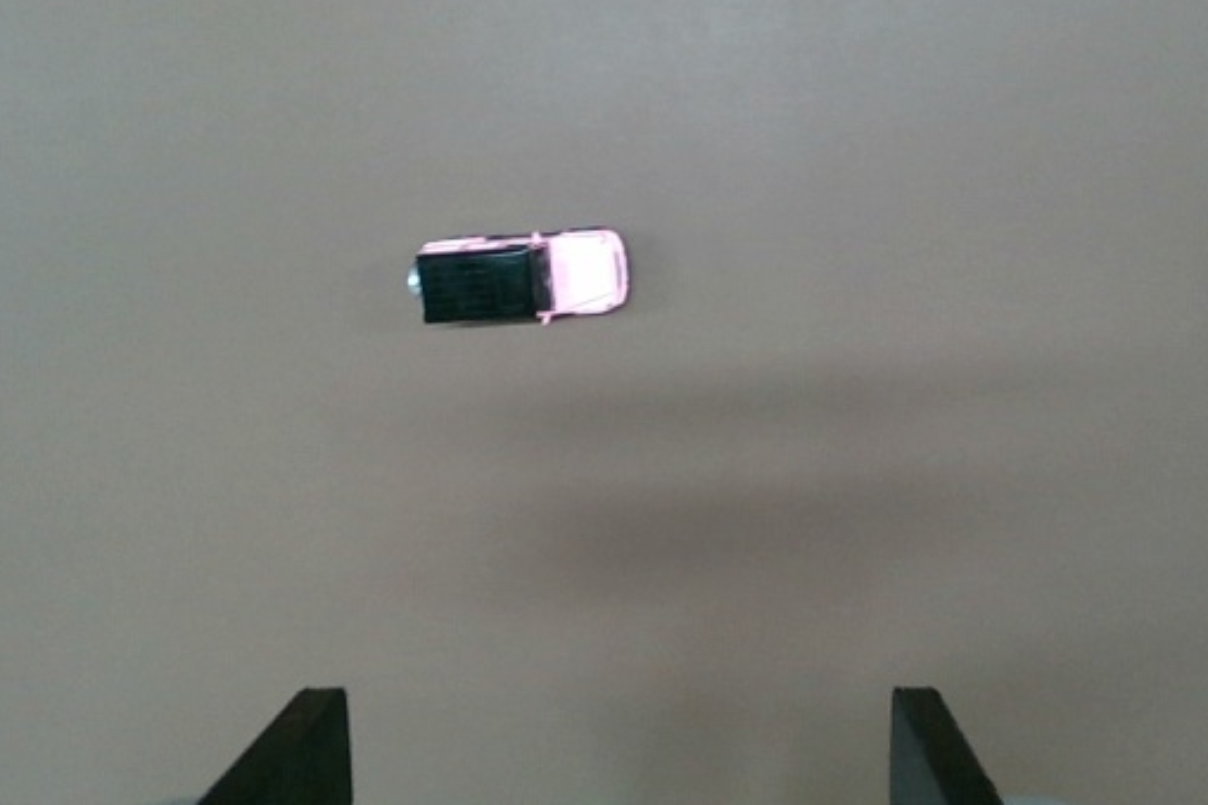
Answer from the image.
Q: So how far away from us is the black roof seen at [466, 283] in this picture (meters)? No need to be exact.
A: 0.55
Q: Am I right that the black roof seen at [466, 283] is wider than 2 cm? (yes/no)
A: Yes
